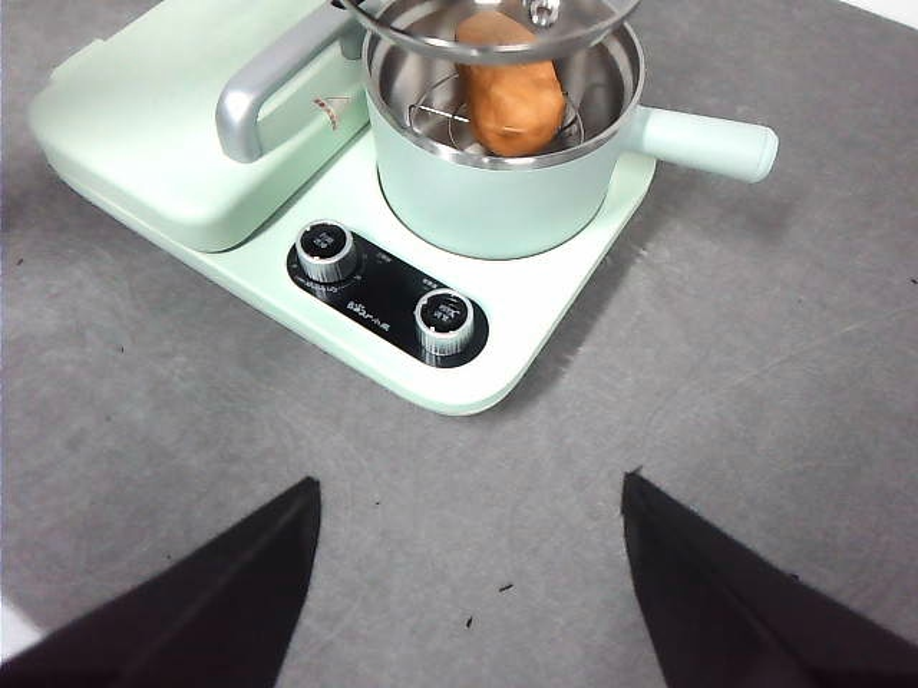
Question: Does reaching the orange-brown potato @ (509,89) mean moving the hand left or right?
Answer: Right.

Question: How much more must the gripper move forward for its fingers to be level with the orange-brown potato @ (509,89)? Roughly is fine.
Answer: Roughly 28 centimetres.

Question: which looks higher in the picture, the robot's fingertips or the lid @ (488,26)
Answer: The lid @ (488,26).

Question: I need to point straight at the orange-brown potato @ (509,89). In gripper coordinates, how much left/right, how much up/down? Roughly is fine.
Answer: 2 centimetres to the right, then 7 centimetres up.

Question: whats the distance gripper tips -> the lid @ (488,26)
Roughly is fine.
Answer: Roughly 32 centimetres.

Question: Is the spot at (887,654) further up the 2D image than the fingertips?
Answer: No.

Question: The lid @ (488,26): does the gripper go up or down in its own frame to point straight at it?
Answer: Up.

